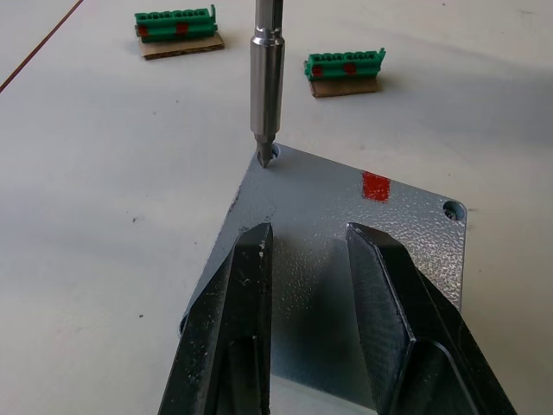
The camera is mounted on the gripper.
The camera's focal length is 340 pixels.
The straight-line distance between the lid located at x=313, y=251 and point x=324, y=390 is four centimetres.
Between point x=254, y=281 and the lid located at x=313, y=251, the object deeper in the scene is the lid located at x=313, y=251.
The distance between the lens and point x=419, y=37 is twenty-four centimetres.
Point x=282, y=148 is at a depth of eleven centimetres.
